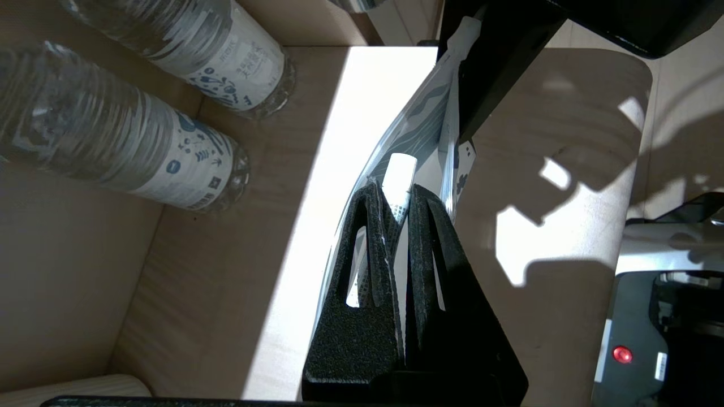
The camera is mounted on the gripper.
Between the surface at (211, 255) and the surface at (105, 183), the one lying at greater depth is the surface at (211, 255).
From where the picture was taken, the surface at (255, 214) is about 30.0 cm away.
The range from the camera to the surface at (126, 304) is 33.3 cm.
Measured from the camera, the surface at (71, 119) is 19.1 cm away.
